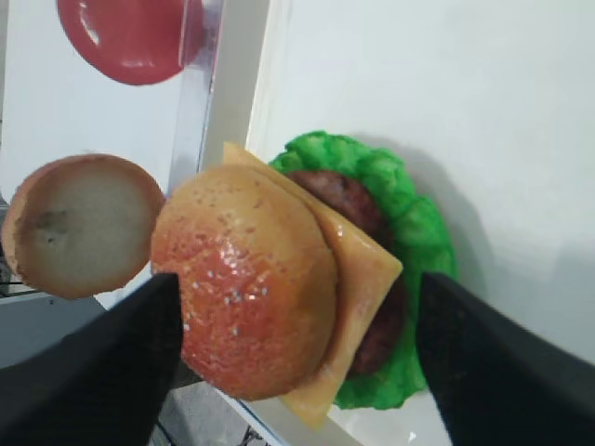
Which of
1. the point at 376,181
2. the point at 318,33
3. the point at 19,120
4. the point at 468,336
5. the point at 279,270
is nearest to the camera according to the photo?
the point at 468,336

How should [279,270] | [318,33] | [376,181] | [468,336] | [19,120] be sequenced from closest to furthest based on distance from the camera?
[468,336]
[279,270]
[376,181]
[318,33]
[19,120]

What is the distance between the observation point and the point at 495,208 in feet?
0.573

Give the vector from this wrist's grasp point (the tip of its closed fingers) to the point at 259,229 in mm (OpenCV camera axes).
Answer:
(-13, -18, 29)

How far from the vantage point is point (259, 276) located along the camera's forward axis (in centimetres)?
14.9

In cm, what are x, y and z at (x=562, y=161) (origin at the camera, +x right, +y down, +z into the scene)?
(9.1, -1.6, 15.8)

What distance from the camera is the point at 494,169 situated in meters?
0.174

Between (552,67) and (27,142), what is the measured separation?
55.7cm

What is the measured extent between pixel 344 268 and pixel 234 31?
159 millimetres

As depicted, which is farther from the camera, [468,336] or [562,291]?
[562,291]

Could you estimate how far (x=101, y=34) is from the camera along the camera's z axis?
249 millimetres

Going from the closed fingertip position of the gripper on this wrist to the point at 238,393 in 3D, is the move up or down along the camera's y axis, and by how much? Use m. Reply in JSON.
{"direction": "down", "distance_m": 0.042}

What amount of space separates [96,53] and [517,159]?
21.9 cm

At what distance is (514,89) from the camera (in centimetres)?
16.8

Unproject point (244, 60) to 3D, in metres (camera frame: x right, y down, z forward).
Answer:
(-0.032, -0.083, 0.256)

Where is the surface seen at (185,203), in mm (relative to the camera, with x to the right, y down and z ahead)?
(-43, -2, 171)

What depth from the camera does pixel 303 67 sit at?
0.240 meters

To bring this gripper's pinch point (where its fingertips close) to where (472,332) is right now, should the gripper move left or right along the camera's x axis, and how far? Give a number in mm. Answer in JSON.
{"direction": "right", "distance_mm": 34}

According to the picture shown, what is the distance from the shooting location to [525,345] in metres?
0.082

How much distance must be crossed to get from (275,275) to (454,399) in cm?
6.7

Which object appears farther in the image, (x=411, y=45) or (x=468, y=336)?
(x=411, y=45)

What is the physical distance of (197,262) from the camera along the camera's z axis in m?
0.162

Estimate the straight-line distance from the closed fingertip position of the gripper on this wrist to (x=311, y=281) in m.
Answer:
0.029

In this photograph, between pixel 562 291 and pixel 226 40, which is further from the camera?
pixel 226 40

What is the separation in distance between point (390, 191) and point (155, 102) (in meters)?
0.235

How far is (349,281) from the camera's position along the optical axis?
0.505ft

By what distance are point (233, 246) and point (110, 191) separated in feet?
0.549
